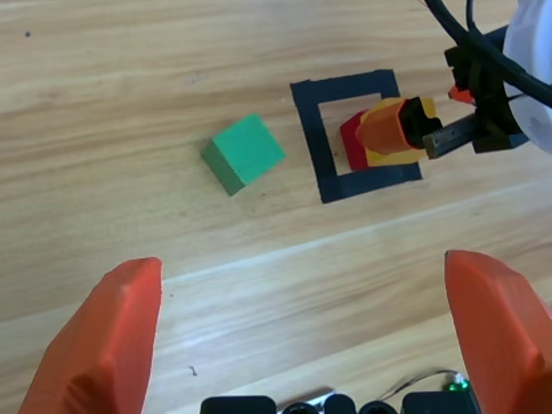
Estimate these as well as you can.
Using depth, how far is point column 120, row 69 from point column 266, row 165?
roughly 5 in

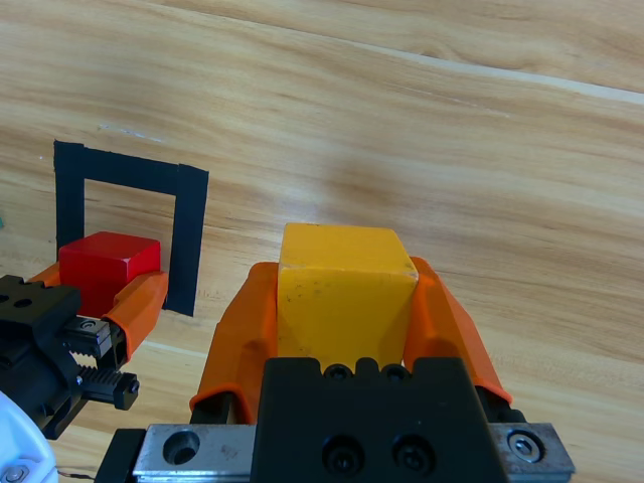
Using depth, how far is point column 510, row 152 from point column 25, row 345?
roughly 10 in

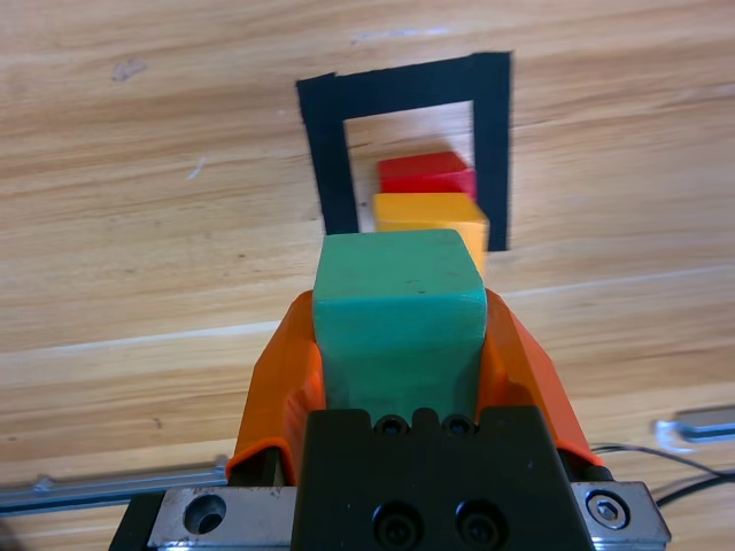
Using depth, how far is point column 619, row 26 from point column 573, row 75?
roughly 1 in

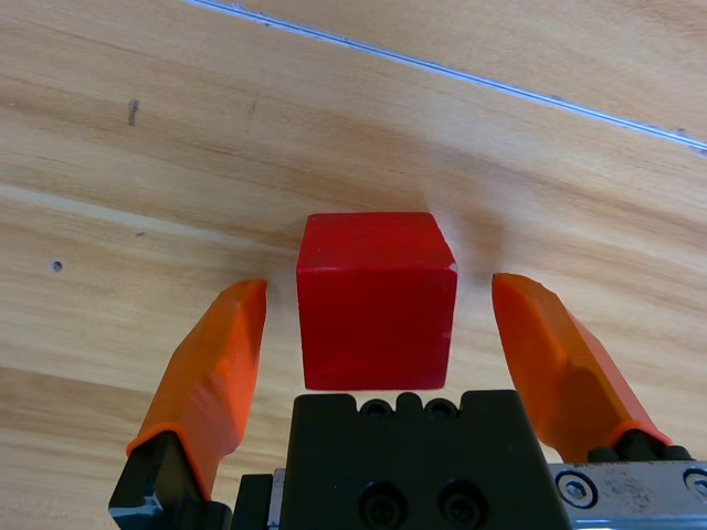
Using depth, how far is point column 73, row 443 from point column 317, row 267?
roughly 6 in

